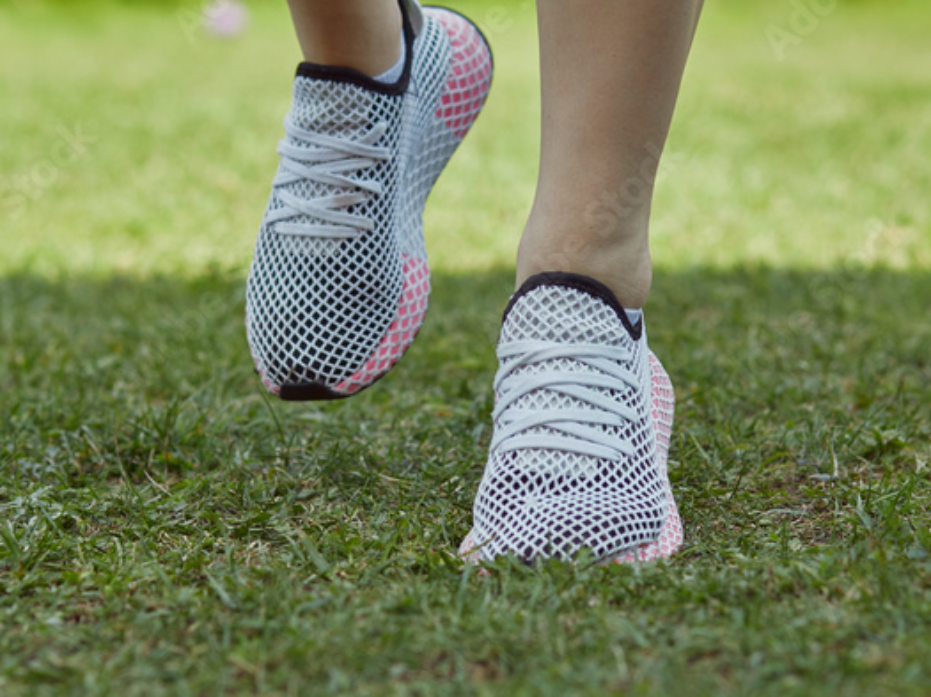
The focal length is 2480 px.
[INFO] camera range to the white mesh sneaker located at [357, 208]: 122 centimetres.
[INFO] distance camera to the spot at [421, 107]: 127 centimetres.
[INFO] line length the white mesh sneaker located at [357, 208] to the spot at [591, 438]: 18 centimetres.
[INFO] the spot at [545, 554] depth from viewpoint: 109 centimetres.
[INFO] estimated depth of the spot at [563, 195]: 114 centimetres.
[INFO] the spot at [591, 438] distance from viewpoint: 112 centimetres.
